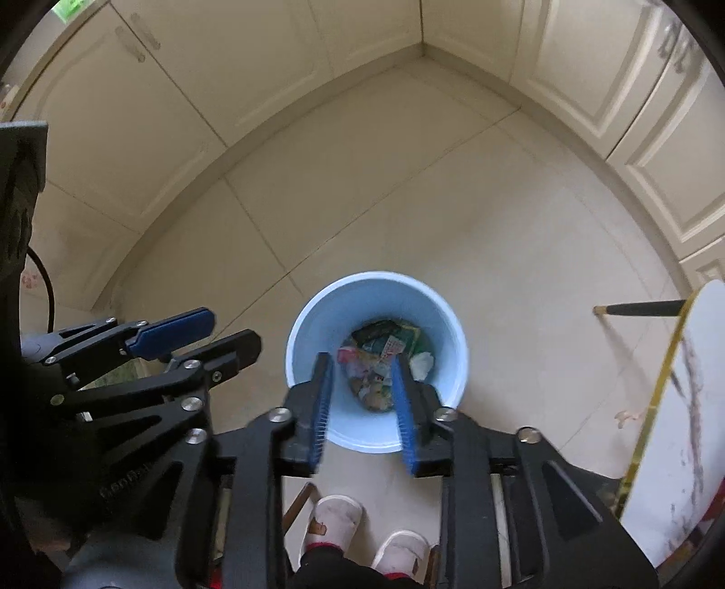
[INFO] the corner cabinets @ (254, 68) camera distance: 57.7 centimetres.
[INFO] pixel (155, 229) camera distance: 78.7 centimetres.
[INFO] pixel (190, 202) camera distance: 81.6 centimetres.
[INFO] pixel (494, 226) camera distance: 60.0 centimetres.
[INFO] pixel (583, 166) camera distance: 57.8 centimetres.
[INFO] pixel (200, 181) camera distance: 77.7 centimetres.
